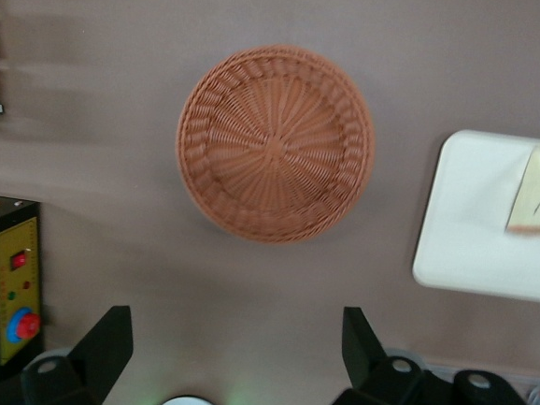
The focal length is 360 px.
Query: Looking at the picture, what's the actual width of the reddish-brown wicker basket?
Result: Approximately 11.6 inches
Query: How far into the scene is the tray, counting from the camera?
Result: Approximately 24.1 inches
